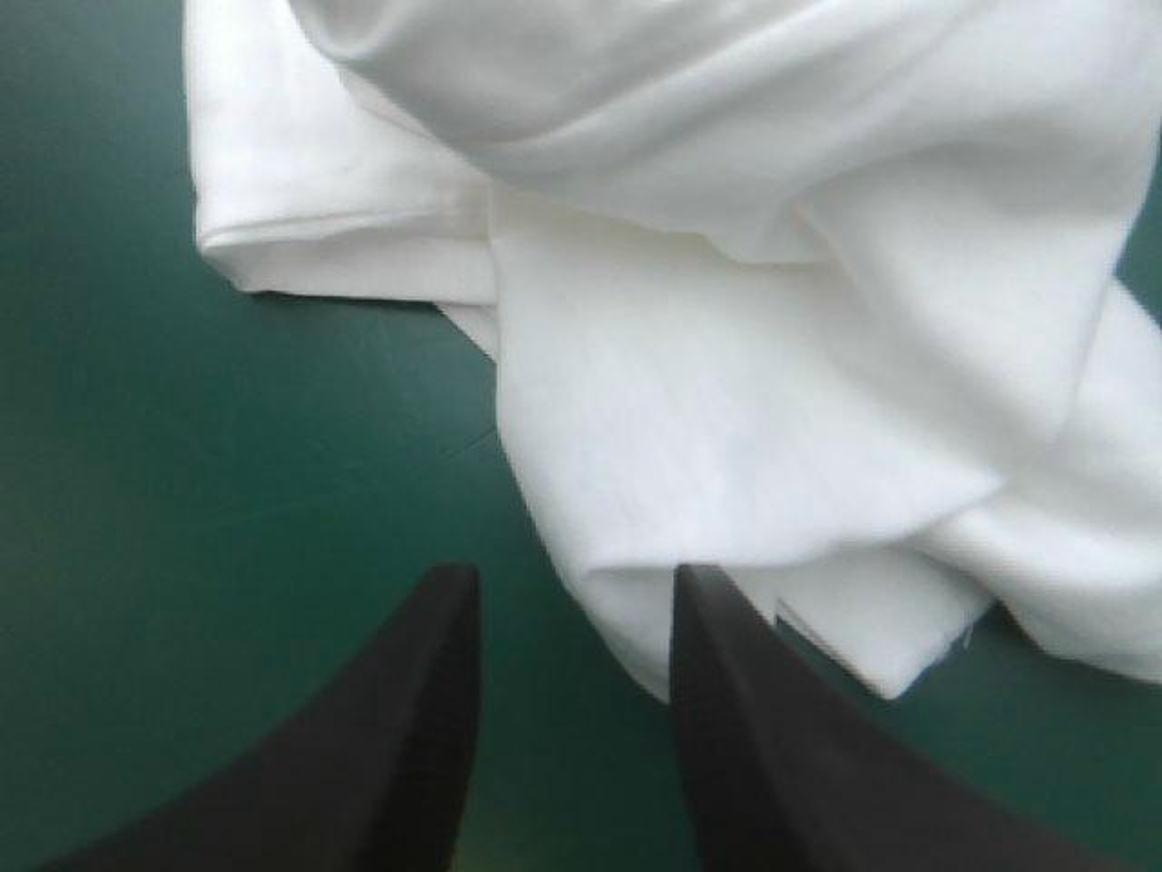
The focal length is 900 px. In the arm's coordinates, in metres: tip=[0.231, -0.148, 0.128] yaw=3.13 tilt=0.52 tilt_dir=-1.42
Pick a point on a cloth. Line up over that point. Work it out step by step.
Cloth: at (805, 318)
Spot straight below the gripper: (601, 603)
Offset right in the picture ≈ 0.037 m
Offset up in the picture ≈ 0.049 m
Picture right, in the arm's axes = (cos(yaw), sin(yaw)) = (cos(3.13), sin(3.13)) = (-1.000, 0.012)
Picture up, in the arm's axes = (-sin(yaw), cos(yaw)) = (-0.012, -1.000)
Move = offset right × picture right + offset up × picture up = 0.037 × (-1.000, 0.012) + 0.049 × (-0.012, -1.000) = (-0.038, -0.049) m
New position = tip + move = (0.231, -0.148) + (-0.038, -0.049) = (0.193, -0.197) m
Length of the move = √((-0.038)² + (-0.049)²) = 0.062 m
Lined up to begin with (within 0.02 m)? 0.062 ≥ 0.02, so no
